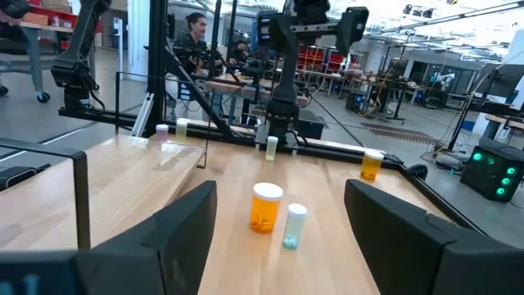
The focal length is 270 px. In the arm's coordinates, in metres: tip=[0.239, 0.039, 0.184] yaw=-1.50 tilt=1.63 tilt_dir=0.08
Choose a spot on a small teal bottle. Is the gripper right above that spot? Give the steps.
Small teal bottle: pixel (297, 211)
Going straight down, the gripper lands: below the picture
Error right in the picture ~ 0.059 m
Error up in the picture ~ 0.228 m
Picture right, in the arm's axes = (cos(yaw), sin(yaw)) = (cos(-1.50), sin(-1.50)) = (0.071, -0.997)
Picture up, in the arm's axes = (-sin(yaw), cos(yaw)) = (0.997, 0.071)
Move = error right * picture right + error up * picture up = 0.059 * (0.071, -0.997) + 0.228 * (0.997, 0.071) = (0.232, -0.043) m
Target = tip + move = (0.239, 0.039) + (0.232, -0.043) = (0.471, -0.004) m
Distance to move = sqrt(0.232**2 + (-0.043)**2) = 0.236 m
Lined up (within 0.02 m)? 0.236 >= 0.02, so no
